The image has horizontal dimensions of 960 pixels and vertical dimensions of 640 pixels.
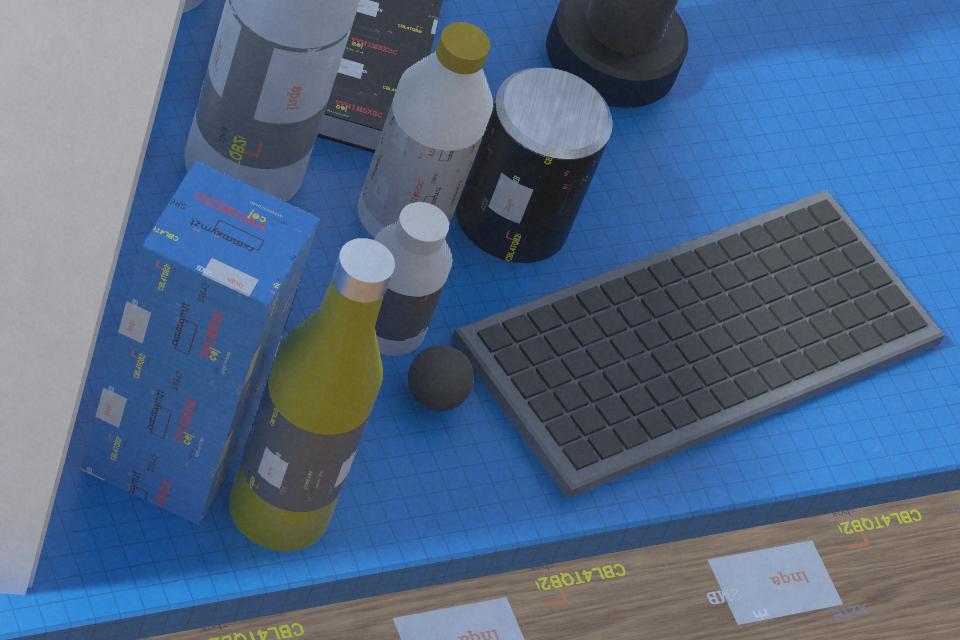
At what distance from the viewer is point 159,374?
1.820m

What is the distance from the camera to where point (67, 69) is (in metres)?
1.509

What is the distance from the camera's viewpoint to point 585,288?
81.48 inches

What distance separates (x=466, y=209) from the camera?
6.810 feet

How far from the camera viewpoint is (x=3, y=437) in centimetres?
172.8

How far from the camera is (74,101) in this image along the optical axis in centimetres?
152.7

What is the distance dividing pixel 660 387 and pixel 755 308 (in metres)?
0.102

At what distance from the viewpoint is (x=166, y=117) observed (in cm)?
209.0

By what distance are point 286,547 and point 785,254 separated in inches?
16.45

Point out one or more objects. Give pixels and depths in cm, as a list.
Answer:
- keyboard (695, 341): 206.1 cm
- box (197, 340): 178.9 cm

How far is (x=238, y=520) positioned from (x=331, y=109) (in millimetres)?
317

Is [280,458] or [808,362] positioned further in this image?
[808,362]

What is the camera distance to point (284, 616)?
3029 millimetres

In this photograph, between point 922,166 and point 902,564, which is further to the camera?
point 902,564

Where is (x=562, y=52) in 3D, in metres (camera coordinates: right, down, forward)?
(0.054, -0.176, 2.181)

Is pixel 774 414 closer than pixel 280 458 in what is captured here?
No

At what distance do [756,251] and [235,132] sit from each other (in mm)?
352

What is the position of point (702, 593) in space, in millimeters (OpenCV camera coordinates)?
(212, 261, 3164)
